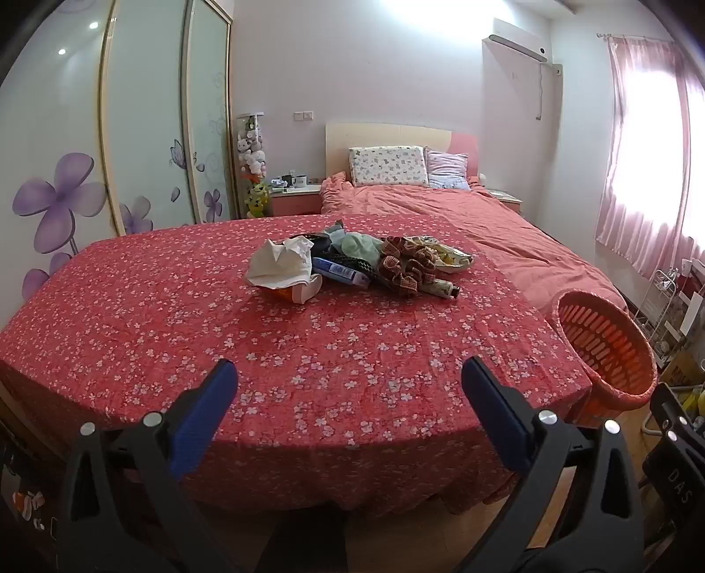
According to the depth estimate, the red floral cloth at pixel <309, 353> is 28.1 cm from the camera.
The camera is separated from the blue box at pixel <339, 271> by 35.1 cm.
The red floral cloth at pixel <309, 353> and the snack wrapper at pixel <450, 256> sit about 29.7 cm from each other.
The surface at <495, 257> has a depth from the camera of 106.6 cm.
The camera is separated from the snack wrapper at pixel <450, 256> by 44.4 cm.
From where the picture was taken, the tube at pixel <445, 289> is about 35.8 cm away.
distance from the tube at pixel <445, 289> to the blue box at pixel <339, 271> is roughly 14.7 cm
